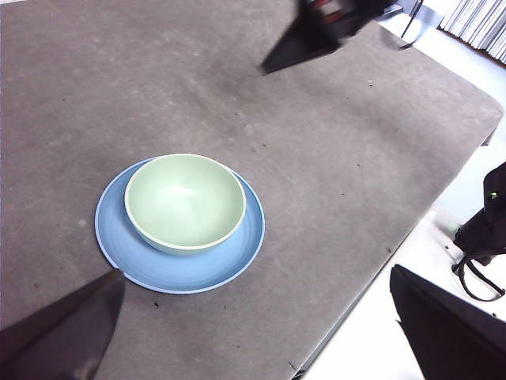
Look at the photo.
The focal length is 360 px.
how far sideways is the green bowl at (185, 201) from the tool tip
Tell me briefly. Around 98 mm to the left.
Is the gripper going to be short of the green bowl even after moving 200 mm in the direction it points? yes
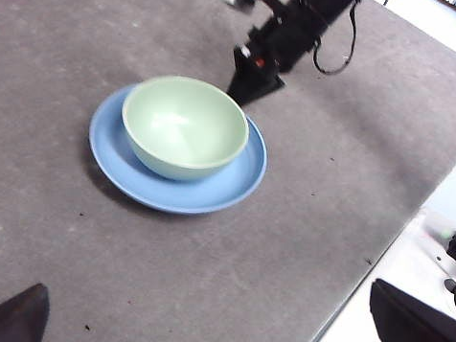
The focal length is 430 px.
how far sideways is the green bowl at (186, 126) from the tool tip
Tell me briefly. Around 32 mm to the left.
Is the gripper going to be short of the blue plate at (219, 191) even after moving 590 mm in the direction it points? no
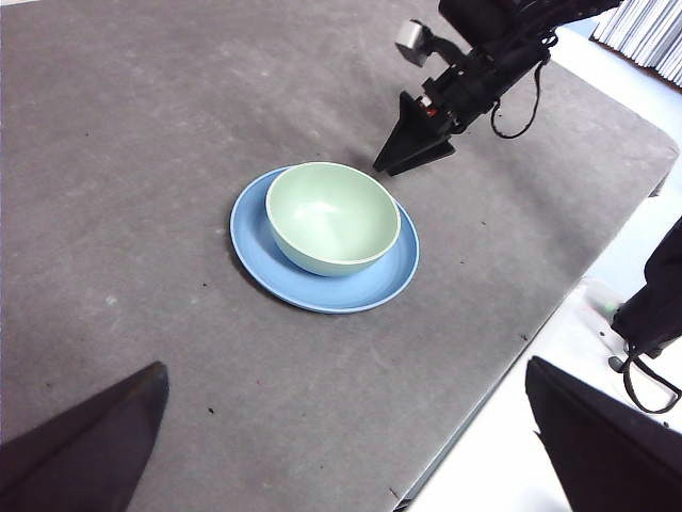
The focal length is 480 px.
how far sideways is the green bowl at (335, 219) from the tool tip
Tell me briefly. Around 16 mm to the left.
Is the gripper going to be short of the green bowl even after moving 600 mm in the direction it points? no
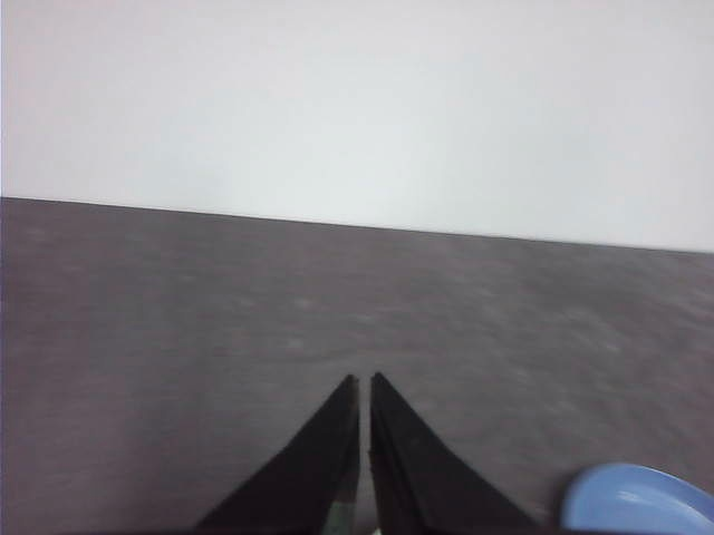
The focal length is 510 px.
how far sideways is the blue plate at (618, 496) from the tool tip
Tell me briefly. Around 229 mm to the right.
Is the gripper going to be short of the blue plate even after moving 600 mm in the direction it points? no
